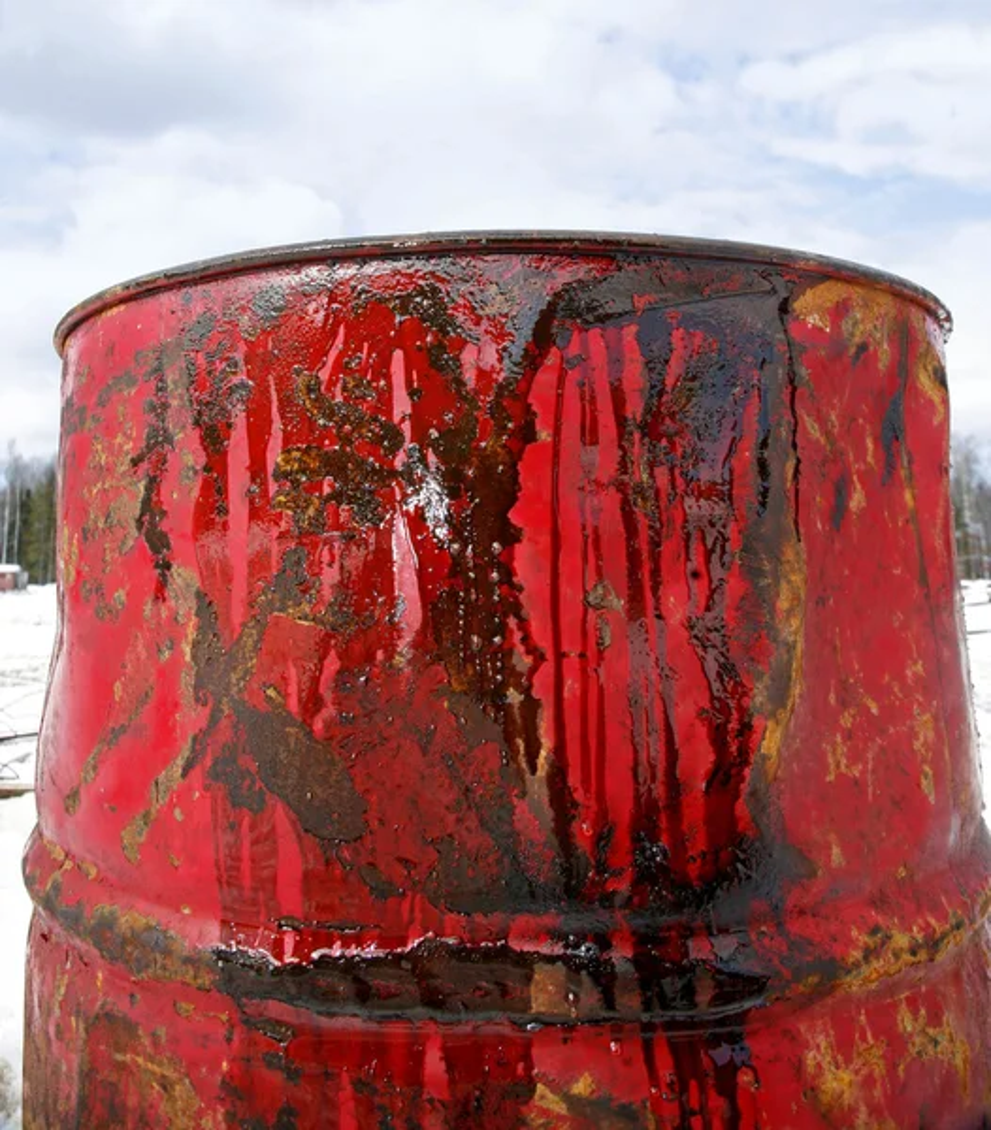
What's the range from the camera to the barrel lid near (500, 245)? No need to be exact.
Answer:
The depth is 104cm.
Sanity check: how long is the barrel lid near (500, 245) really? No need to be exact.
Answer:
Roughly 58cm at its longest.
